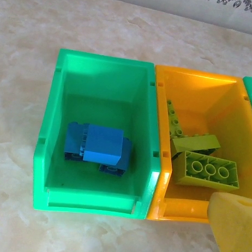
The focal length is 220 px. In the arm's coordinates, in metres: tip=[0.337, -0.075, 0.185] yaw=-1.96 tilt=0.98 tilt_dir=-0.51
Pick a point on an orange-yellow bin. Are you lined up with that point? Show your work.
Orange-yellow bin: pixel (202, 87)
Going straight down, the gripper lands at: (74, 229)
Gap right in the image ≈ 0.156 m
Gap up in the image ≈ 0.172 m
Image right, in the arm's axes = (cos(yaw), sin(yaw)) = (cos(-1.96), sin(-1.96)) = (-0.379, -0.925)
Image up, in the arm's axes = (-sin(yaw), cos(yaw)) = (0.925, -0.379)
Move = gap right × image right + gap up × image up = 0.156 × (-0.379, -0.925) + 0.172 × (0.925, -0.379) = (0.100, -0.209) m
Goal = tip + move = (0.337, -0.075) + (0.100, -0.209) = (0.437, -0.284) m
Length of the move = √(0.100² + (-0.209)²) = 0.232 m
Lined up (within 0.02 m)? 0.232 ≥ 0.02, so no
